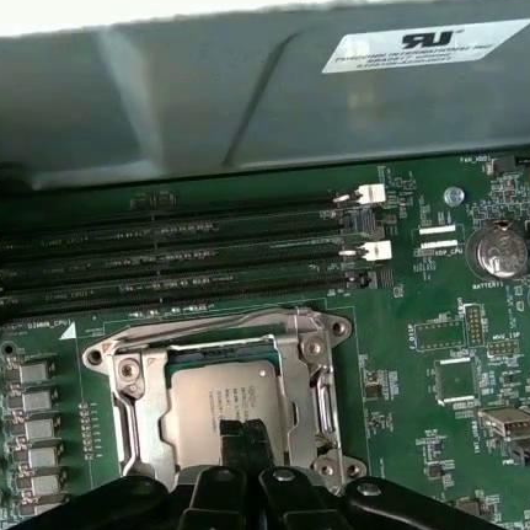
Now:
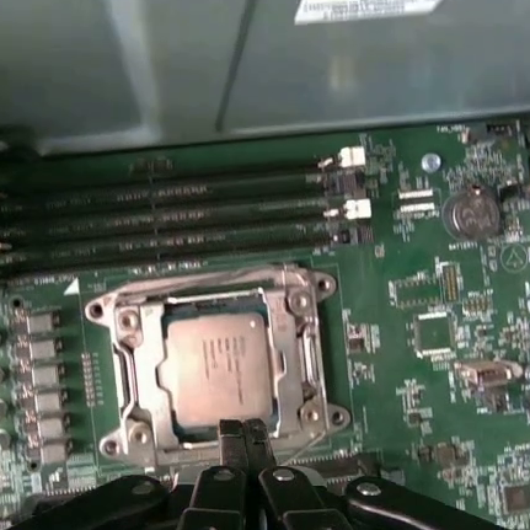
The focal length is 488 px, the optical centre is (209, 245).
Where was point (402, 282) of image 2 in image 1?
[423, 324]
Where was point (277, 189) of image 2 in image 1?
[289, 227]
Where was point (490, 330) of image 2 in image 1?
[516, 375]
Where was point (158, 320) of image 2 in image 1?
[161, 368]
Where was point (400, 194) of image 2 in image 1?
[420, 230]
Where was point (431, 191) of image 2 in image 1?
[453, 226]
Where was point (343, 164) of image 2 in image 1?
[361, 201]
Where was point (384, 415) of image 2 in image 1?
[403, 467]
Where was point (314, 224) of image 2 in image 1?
[328, 263]
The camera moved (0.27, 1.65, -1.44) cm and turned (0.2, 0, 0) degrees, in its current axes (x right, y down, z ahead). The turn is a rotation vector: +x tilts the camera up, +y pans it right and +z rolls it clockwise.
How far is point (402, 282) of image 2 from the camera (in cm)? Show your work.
Match in image 1: (423, 324)
Lens distortion: small
Without the rotation = (423, 324) rotated by (-0.2, 0, 0) degrees = (423, 326)
Disparity in y = 326 - 282 = 44 px
Pixels from centre = 326 - 245 = 81 px
Depth = (focal length * move down - pixels from centre * move ahead) / disparity = (488 * 1.65 - 81 * (-1.44)) / 44 = (805.2 - (-116.64)) / 44 = 921.84 / 44 = 21.0 cm
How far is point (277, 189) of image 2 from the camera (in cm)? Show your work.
Match in image 1: (289, 227)
Lens distortion: small
Without the rotation = (289, 227) rotated by (-0.2, 0, 0) degrees = (289, 229)
Disparity in y = 229 - 189 = 40 px
Pixels from centre = 229 - 245 = -16 px
Depth = (focal length * move down - pixels from centre * move ahead) / disparity = (488 * 1.65 - (-16) * (-1.44)) / 40 = (805.2 - 23.04) / 40 = 782.16 / 40 = 19.6 cm
